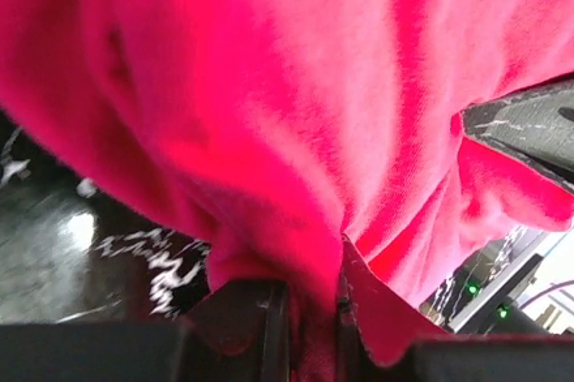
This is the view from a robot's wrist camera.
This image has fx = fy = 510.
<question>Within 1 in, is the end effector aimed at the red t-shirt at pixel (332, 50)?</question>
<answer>no</answer>
